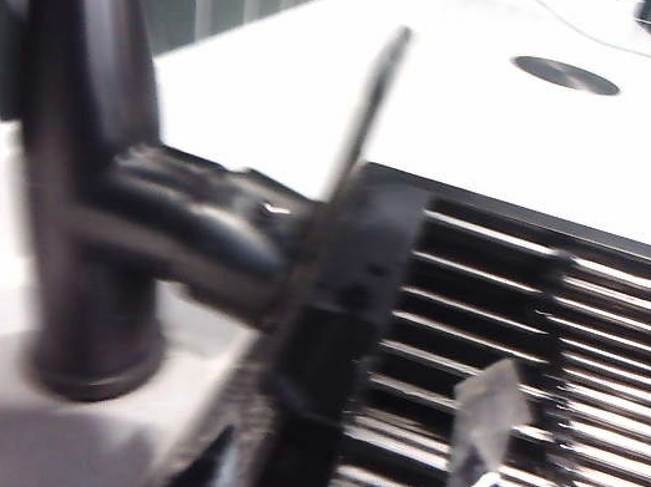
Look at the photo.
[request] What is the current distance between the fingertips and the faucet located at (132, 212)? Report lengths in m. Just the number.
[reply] 0.097
